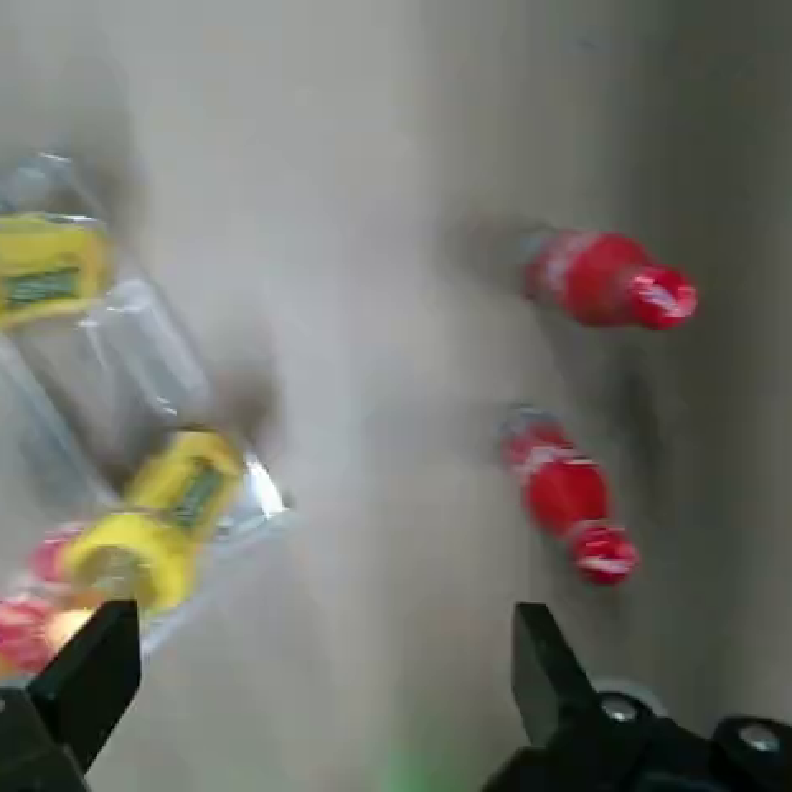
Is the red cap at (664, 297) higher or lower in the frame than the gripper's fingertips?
Higher.
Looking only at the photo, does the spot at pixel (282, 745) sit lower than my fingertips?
Yes.
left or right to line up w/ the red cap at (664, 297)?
Right.
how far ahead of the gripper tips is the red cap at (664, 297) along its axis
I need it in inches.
~5.9 in.
